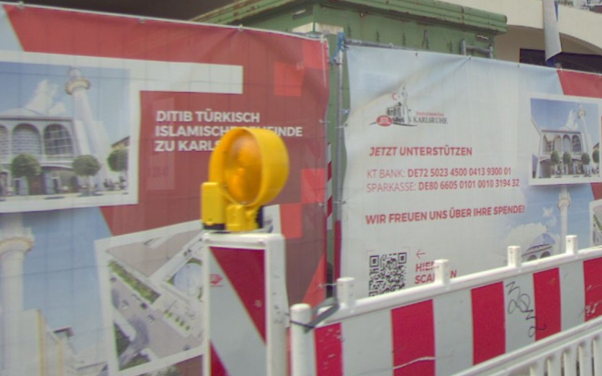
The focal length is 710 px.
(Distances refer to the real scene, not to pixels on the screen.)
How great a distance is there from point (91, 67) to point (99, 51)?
0.26 ft

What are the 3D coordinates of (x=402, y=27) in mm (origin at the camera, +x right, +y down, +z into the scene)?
(937, -1429, 6496)

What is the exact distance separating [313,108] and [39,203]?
4.51 ft

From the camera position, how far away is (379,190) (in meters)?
4.04

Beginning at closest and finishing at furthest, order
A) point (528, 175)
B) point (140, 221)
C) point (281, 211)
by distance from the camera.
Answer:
point (140, 221), point (281, 211), point (528, 175)

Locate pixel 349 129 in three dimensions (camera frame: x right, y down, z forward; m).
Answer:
(0.27, -0.30, 3.84)

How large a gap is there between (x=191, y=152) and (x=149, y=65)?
42cm

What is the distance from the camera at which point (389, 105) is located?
4.06m

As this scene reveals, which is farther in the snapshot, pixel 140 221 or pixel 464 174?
pixel 464 174

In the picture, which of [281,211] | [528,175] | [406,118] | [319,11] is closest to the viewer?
[281,211]

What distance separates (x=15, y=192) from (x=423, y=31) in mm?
4482

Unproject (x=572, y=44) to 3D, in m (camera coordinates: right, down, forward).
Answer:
(7.15, -3.65, 17.83)

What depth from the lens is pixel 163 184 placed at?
3.40 metres

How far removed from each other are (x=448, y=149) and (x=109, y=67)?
203cm

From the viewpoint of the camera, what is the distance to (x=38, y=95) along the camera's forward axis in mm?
3106

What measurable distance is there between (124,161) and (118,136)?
112 mm

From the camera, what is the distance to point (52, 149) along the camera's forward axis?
3.16m

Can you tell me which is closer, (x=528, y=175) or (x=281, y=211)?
(x=281, y=211)

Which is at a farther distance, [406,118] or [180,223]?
[406,118]

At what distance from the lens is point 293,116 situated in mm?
3705

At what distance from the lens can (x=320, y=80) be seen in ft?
12.2

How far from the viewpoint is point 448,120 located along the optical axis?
14.0 feet

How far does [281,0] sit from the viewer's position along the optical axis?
6.17 meters
